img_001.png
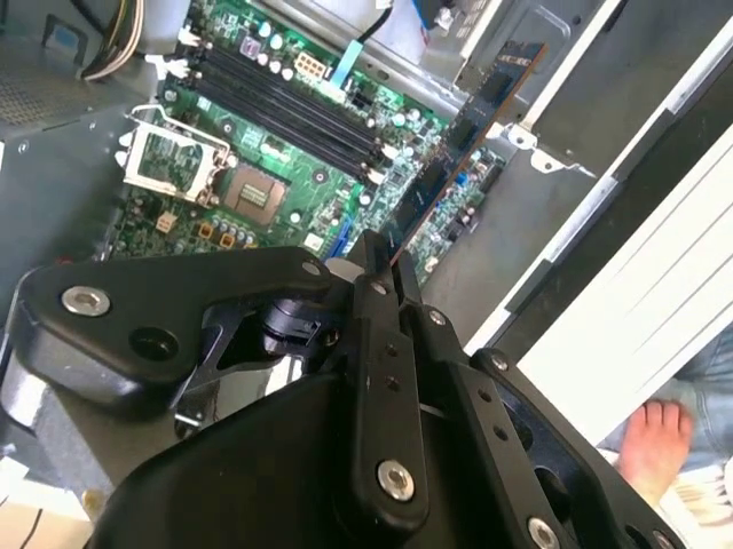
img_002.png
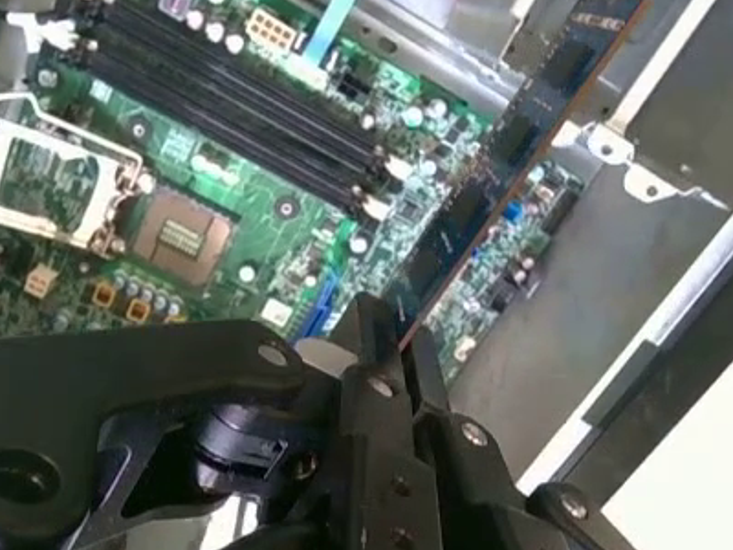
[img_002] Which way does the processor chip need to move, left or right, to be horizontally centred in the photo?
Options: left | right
right
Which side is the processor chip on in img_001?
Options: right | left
left
